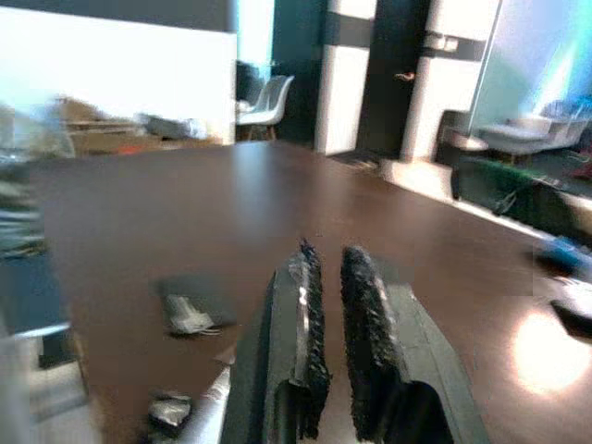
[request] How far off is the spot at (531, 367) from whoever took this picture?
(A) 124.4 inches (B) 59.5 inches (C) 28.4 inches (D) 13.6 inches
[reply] D
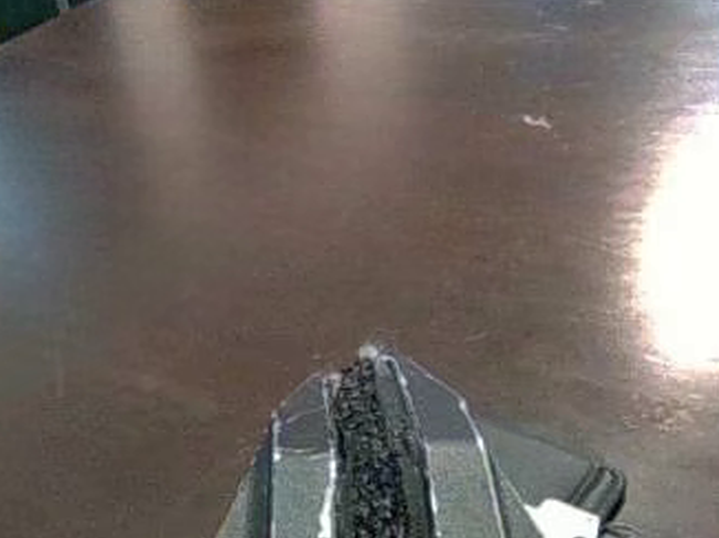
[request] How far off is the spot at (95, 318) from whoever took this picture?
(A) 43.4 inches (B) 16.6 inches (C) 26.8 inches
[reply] B
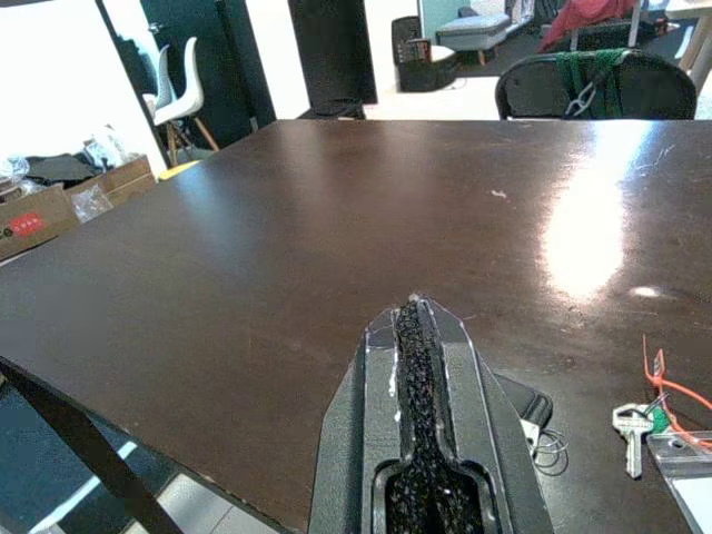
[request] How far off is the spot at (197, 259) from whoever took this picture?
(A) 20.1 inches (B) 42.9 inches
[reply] A
